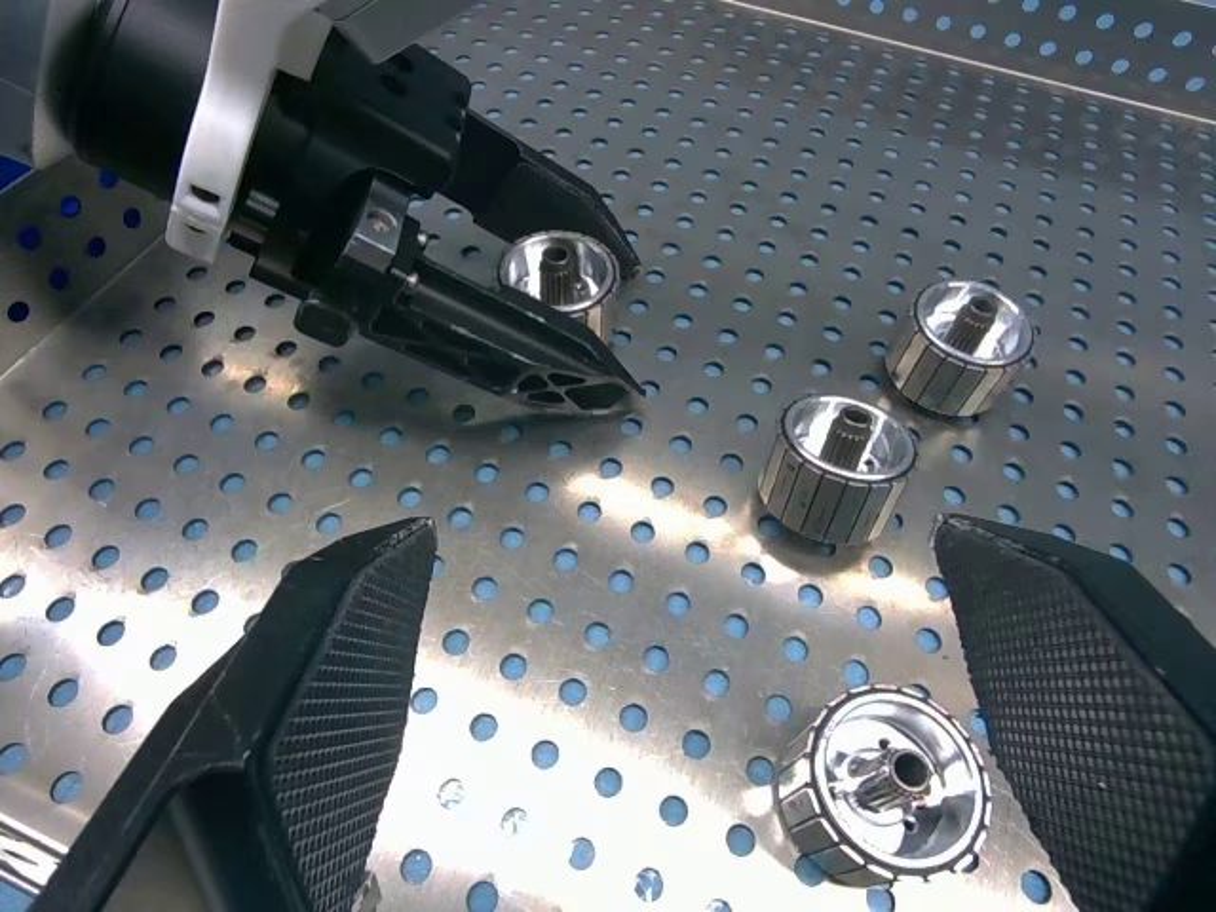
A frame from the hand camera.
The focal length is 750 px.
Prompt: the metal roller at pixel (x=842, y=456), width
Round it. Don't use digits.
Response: Three centimetres

